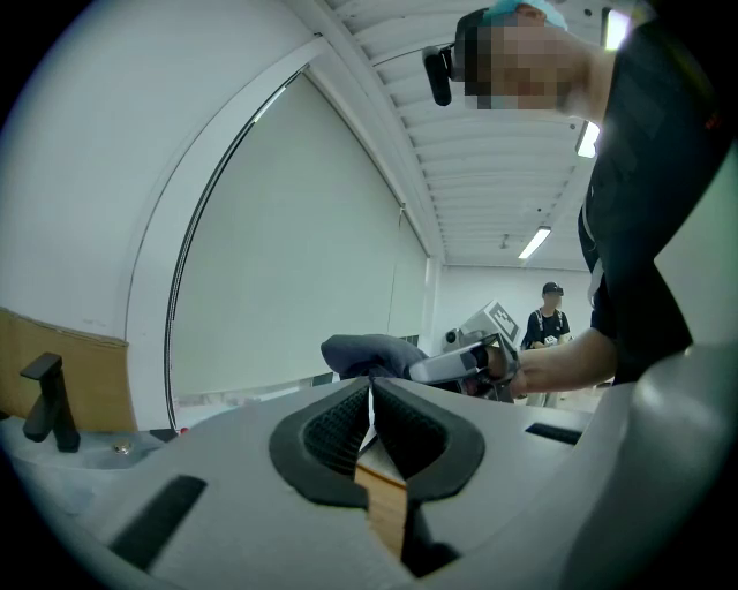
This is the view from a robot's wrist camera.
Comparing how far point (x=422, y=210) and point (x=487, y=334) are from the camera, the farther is point (x=422, y=210).
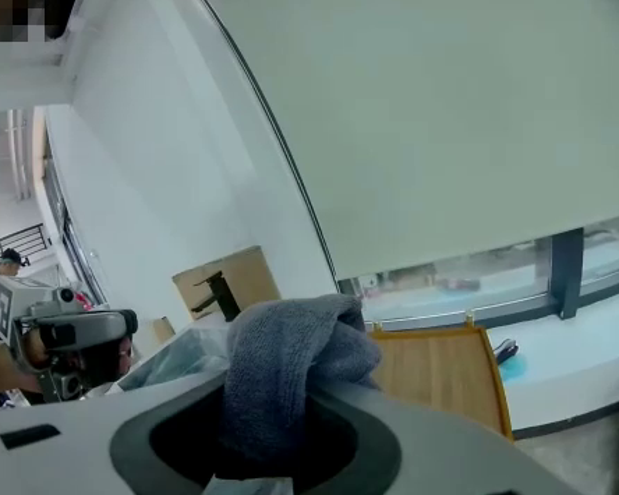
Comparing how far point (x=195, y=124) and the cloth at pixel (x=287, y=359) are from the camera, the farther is point (x=195, y=124).
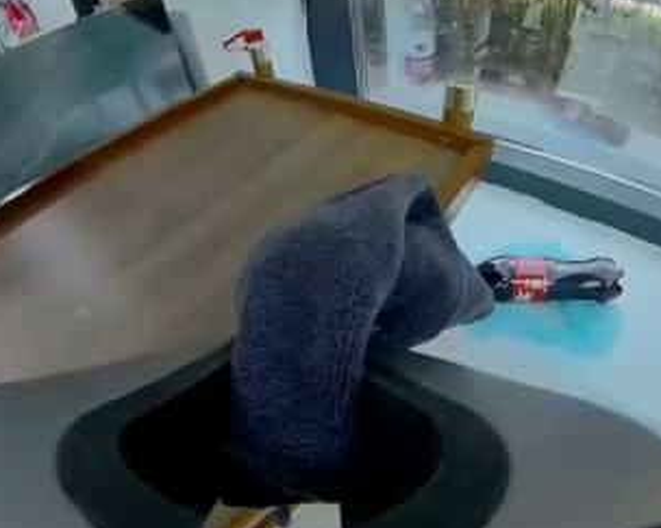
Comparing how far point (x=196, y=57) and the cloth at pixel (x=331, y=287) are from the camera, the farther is point (x=196, y=57).
